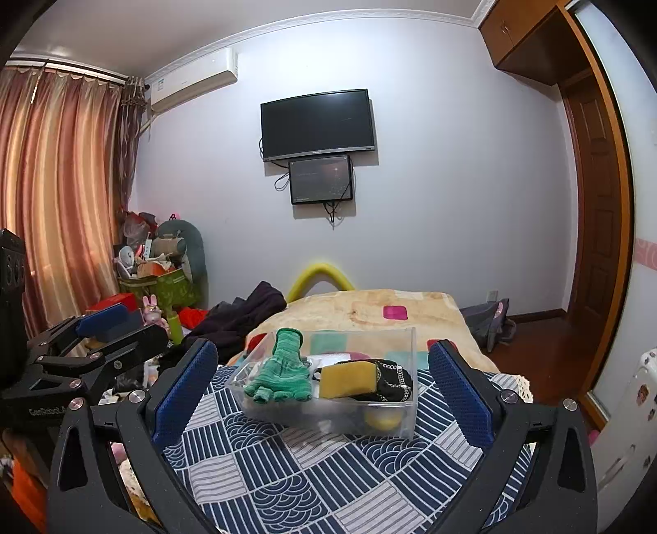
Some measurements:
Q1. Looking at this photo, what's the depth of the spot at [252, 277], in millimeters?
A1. Maybe 1810 millimeters.

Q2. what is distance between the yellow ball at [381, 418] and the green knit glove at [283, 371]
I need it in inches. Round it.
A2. Roughly 5 inches in a straight line.

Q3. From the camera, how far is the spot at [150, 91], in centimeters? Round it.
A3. About 146 centimeters from the camera.

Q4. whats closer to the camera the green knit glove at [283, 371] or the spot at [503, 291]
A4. The green knit glove at [283, 371] is the nearer one.

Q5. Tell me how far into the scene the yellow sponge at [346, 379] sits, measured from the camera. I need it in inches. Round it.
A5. The depth is 10 inches.

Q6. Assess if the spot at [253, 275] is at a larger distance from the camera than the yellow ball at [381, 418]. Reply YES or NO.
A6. YES

